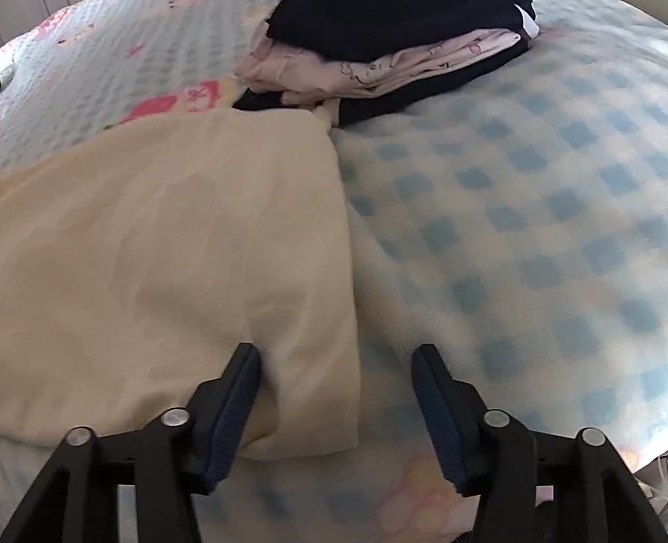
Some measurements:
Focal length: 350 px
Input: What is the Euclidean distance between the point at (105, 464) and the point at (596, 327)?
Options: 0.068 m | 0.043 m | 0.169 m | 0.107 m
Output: 0.169 m
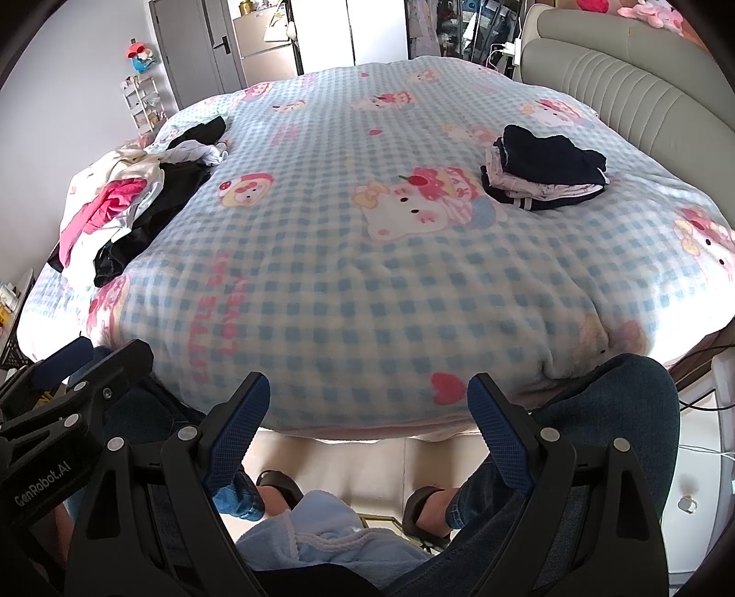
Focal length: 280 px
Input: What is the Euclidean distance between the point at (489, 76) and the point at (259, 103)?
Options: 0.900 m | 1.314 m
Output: 0.900 m
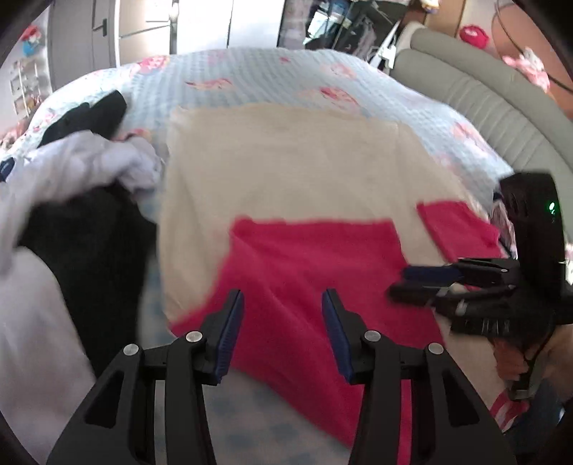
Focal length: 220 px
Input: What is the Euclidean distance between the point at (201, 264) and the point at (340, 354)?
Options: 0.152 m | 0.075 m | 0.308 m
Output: 0.152 m
